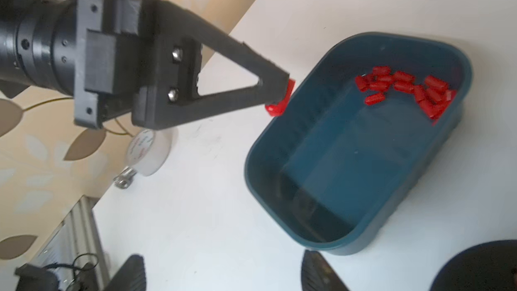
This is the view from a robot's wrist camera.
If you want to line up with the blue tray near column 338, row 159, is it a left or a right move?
Right.
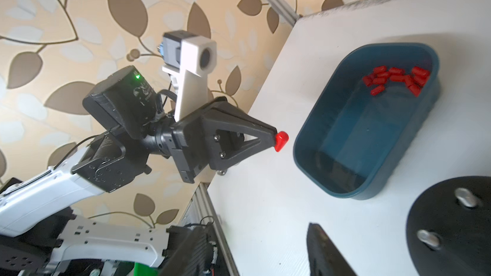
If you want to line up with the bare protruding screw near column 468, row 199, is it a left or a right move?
Right.
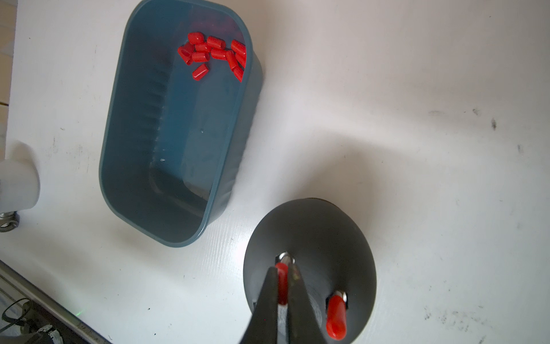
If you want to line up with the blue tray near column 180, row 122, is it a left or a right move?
Left.
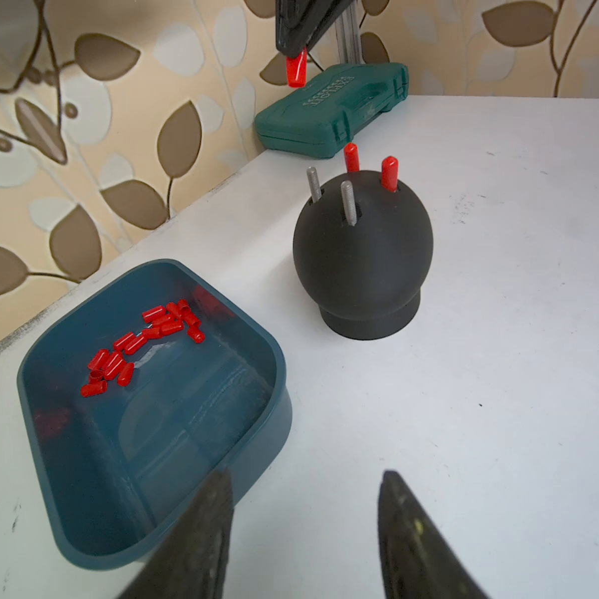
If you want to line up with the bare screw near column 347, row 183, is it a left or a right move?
Right.
